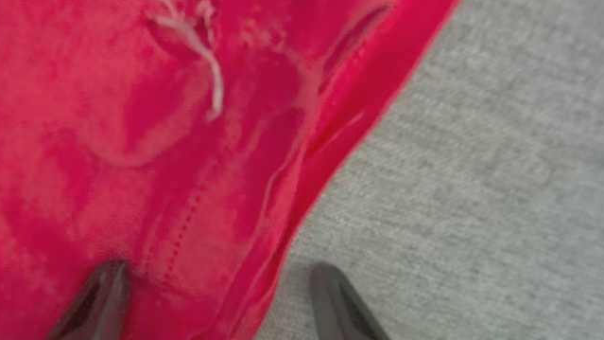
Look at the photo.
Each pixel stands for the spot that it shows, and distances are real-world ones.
[INFO] point-to-point distance the point at <544, 246>–the point at <165, 226>: 72 mm
[INFO] measured depth of the point at <376, 19>: 85 mm
[INFO] Euclidean the point at <319, 51>–the point at <529, 209>: 49 mm
